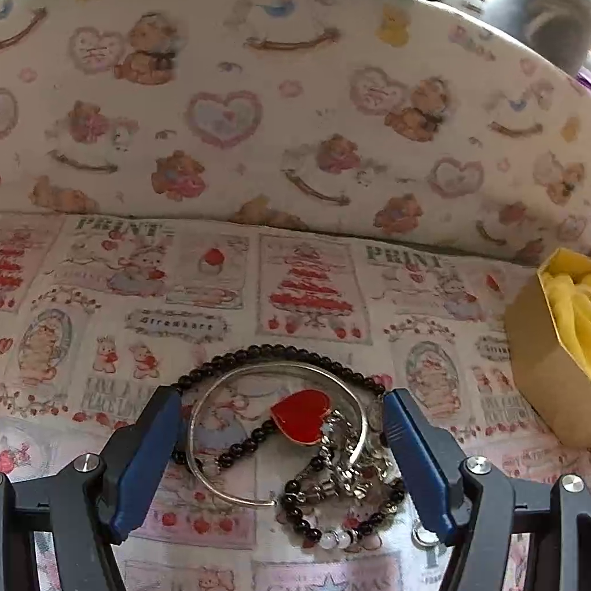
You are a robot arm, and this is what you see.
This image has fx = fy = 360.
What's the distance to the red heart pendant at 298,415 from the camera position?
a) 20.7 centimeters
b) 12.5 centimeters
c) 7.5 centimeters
b) 12.5 centimeters
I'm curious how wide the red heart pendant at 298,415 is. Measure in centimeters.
1.9 centimeters.
